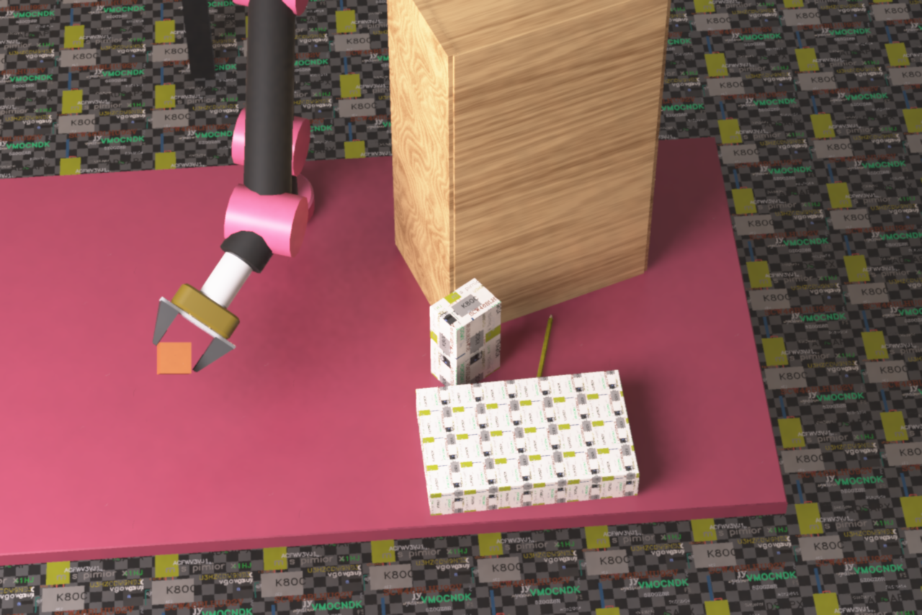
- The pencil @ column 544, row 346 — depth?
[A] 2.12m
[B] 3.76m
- [B] 3.76m
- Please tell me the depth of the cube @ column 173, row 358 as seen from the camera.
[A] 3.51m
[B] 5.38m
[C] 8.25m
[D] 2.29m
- [A] 3.51m
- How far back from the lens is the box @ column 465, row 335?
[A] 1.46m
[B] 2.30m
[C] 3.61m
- [C] 3.61m
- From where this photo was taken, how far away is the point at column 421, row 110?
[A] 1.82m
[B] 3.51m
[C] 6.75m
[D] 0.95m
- [B] 3.51m
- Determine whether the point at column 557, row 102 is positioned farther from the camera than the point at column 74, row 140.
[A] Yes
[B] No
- [B] No
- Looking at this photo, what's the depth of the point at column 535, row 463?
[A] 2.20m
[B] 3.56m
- [B] 3.56m
